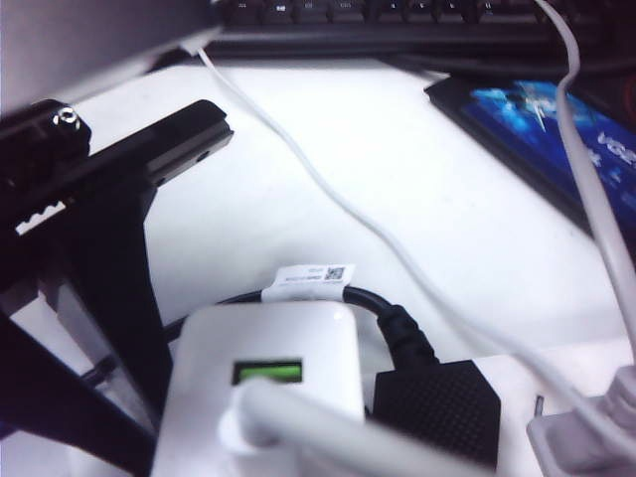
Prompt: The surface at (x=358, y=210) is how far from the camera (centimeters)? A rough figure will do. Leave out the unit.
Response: 25

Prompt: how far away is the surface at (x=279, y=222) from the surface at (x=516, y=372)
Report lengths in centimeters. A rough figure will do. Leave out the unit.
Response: 14

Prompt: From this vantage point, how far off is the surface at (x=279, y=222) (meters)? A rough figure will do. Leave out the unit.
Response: 0.24

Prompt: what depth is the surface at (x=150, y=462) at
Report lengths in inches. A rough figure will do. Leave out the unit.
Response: 5

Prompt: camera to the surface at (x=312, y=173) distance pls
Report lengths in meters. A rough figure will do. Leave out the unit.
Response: 0.27

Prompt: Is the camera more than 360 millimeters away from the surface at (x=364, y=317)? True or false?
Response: false

